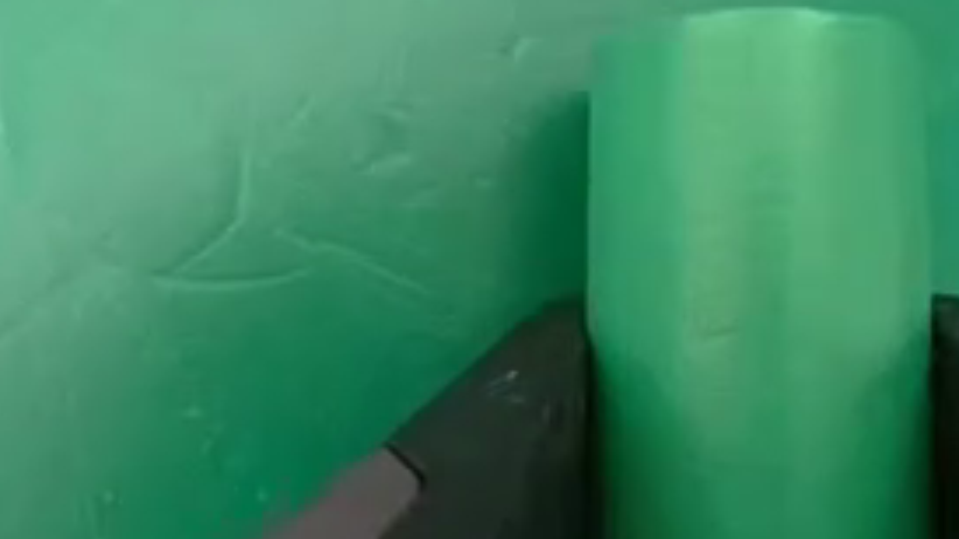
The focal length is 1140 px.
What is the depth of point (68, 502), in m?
0.094
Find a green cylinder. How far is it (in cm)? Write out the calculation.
Position in the image: (754, 148)
Endpoints: (600, 400), (925, 400)
Size in the image = 925 - 600 = 325 px
Physical size: about 2.6 cm
Distance from the camera = focal length * physical size / size in the image = 1140 * 2.6 / 325 = 9.1 cm
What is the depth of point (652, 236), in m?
0.090
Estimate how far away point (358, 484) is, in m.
0.069
